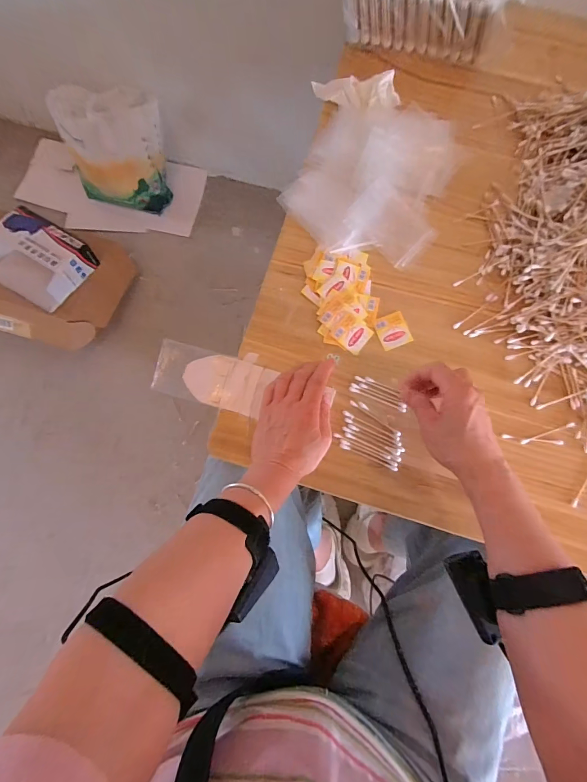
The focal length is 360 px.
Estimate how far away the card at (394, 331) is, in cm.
47.0
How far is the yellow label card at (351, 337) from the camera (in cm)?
47.2
